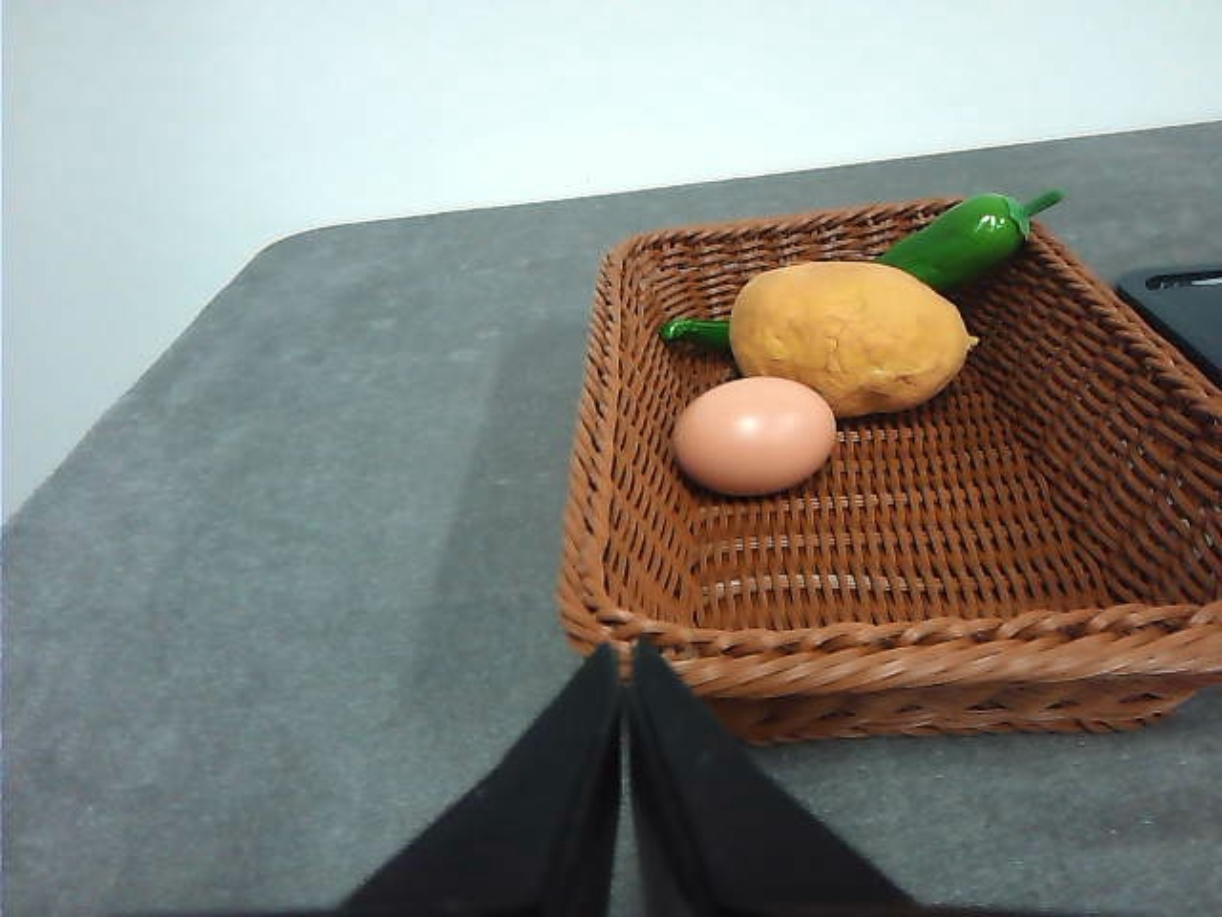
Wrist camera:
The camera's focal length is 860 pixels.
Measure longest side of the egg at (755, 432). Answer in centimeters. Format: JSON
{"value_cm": 6.0}
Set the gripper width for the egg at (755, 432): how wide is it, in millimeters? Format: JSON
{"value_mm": 42}
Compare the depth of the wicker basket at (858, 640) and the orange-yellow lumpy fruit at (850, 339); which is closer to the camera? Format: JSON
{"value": "wicker basket"}
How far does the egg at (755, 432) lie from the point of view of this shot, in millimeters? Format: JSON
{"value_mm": 306}
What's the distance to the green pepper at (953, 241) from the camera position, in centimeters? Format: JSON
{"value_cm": 36.9}
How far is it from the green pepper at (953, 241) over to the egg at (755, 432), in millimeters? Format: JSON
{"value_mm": 140}
